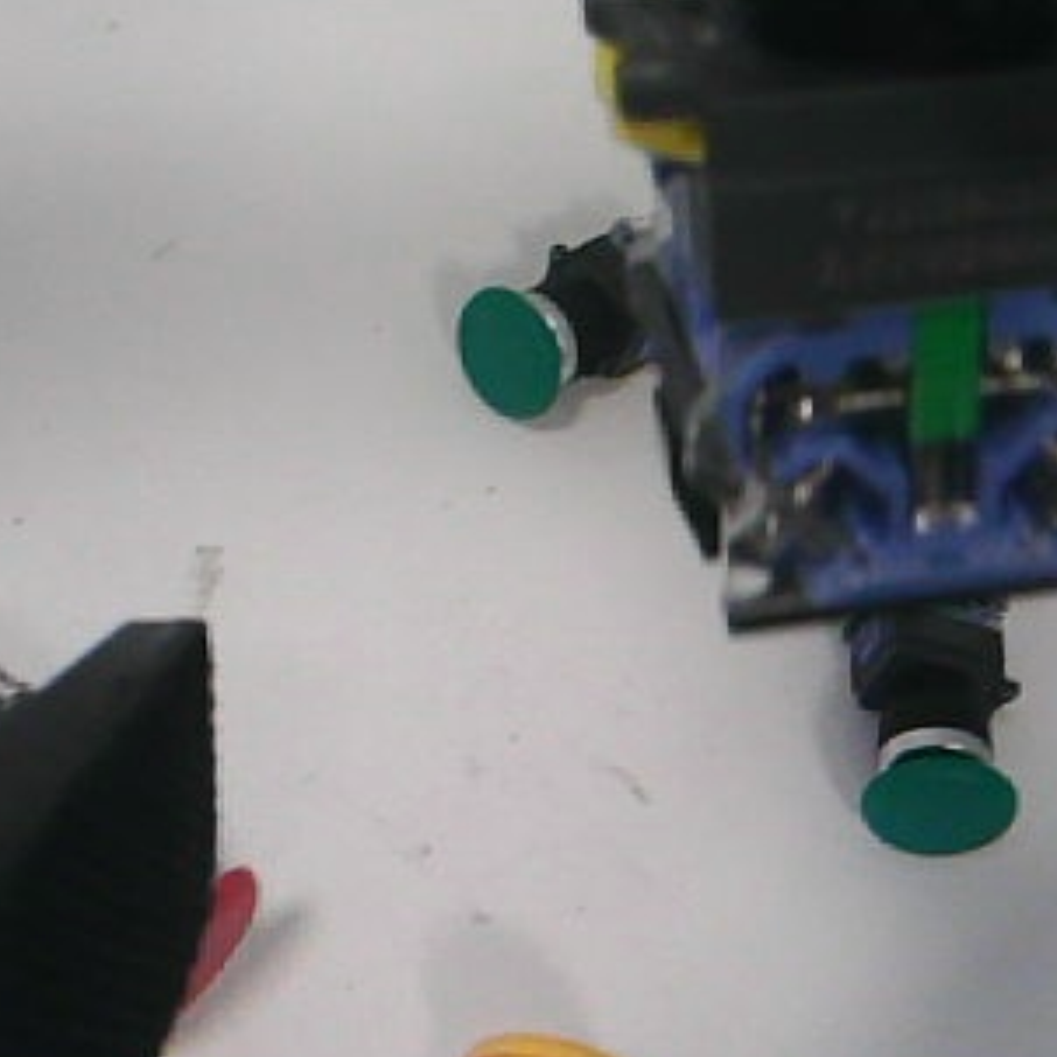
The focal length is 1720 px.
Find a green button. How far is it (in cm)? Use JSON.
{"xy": [939, 803], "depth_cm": 42.8}
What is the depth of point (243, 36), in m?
0.556
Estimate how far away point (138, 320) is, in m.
0.471
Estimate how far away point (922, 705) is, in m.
0.437
